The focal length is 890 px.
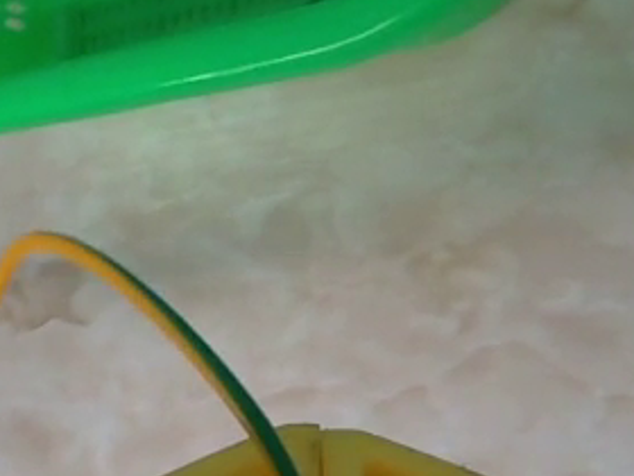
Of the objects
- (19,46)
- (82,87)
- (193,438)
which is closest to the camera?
(82,87)

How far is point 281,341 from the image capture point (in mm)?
299

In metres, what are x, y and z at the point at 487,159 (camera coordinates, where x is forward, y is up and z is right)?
(0.274, 0.024, 0.053)

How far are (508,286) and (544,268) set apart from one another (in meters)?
0.012

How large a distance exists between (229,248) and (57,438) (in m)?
0.098

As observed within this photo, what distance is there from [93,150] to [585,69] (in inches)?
7.43

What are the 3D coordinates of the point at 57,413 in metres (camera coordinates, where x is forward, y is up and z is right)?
(0.338, -0.064, -0.096)

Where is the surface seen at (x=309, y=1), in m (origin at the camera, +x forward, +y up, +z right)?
(0.306, 0.083, -0.003)

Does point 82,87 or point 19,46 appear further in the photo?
point 19,46

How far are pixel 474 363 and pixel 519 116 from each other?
0.247ft

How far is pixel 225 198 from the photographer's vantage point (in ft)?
1.039

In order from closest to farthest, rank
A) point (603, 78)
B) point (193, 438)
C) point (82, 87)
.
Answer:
point (82, 87), point (603, 78), point (193, 438)

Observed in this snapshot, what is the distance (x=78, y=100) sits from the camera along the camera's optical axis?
0.741ft

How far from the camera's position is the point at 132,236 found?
1.092 ft

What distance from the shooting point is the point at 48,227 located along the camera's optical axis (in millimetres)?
353

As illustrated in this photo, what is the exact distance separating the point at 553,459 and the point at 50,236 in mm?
201

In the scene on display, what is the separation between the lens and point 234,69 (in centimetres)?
20.5

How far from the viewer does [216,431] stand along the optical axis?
306 millimetres

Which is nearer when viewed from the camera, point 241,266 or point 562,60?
point 562,60

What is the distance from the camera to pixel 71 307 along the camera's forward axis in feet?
1.122

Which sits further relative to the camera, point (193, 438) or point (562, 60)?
point (193, 438)

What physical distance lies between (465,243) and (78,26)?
7.27 inches

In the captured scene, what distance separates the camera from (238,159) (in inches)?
12.43
